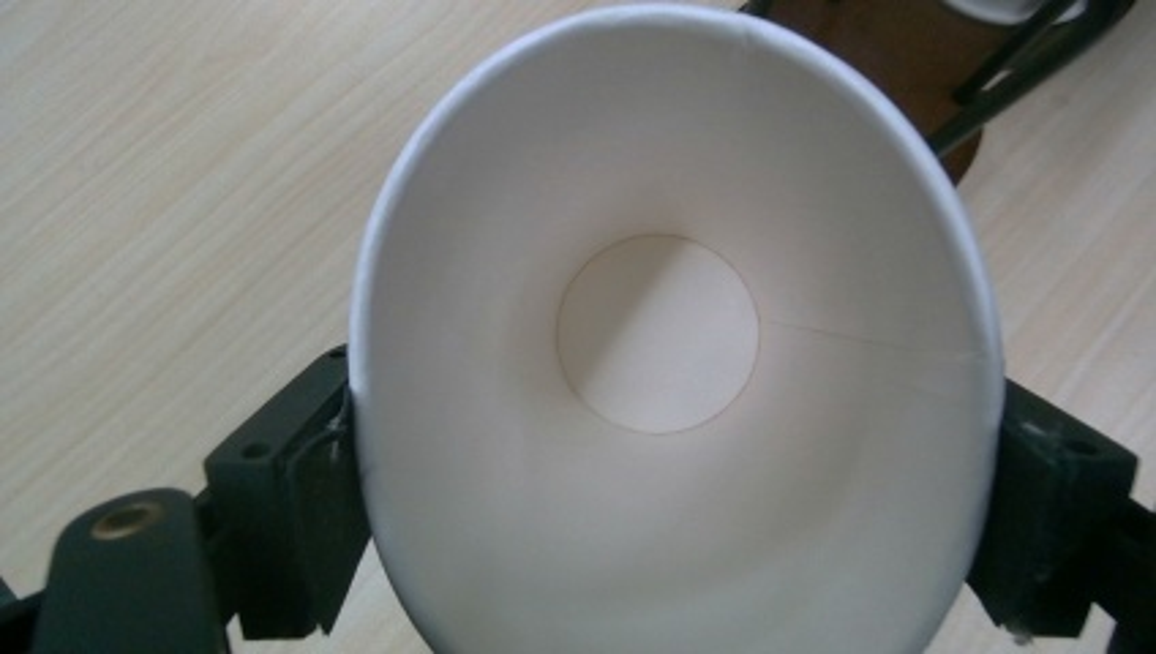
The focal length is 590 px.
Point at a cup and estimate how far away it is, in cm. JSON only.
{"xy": [674, 339], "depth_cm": 14.7}
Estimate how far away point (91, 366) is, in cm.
22.5
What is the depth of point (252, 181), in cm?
23.6
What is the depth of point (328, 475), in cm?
7.1
